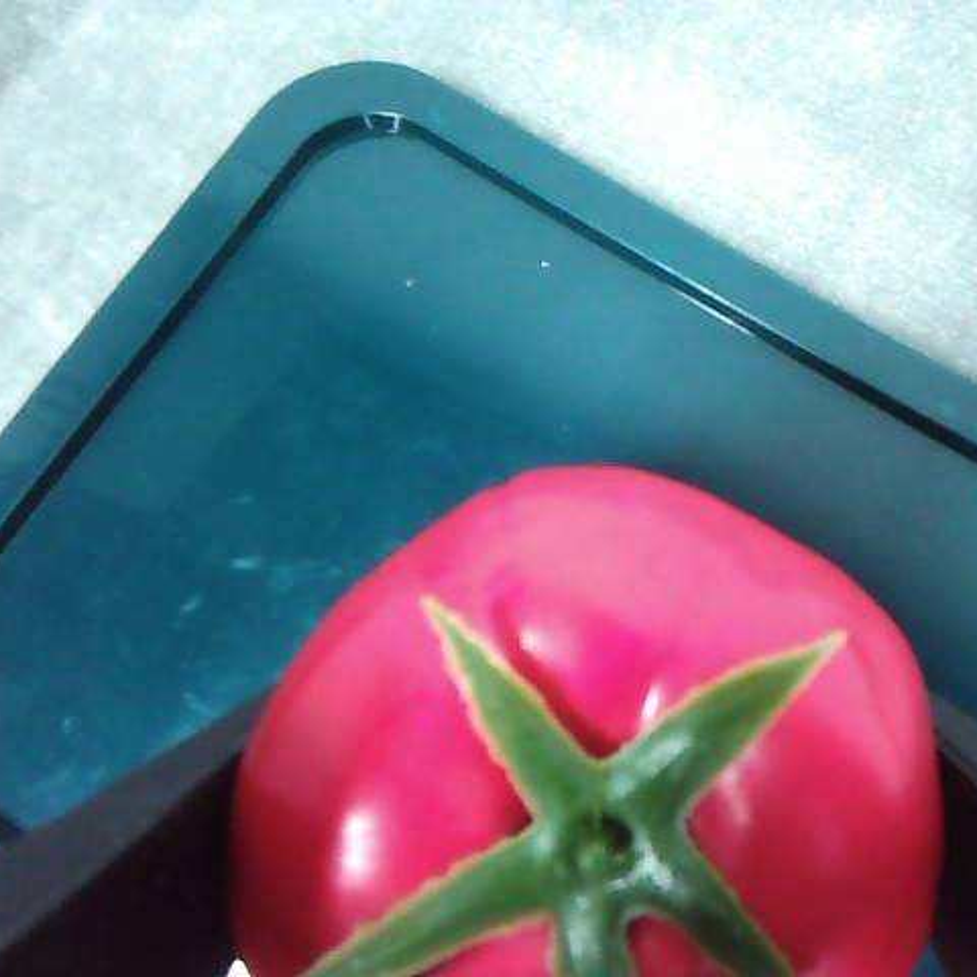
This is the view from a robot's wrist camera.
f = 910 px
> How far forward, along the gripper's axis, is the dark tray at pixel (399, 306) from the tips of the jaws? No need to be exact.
6 cm.
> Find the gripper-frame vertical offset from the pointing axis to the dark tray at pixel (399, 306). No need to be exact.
4 cm up.
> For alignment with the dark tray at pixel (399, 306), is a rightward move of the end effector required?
No.
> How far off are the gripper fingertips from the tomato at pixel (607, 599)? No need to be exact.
3 cm.
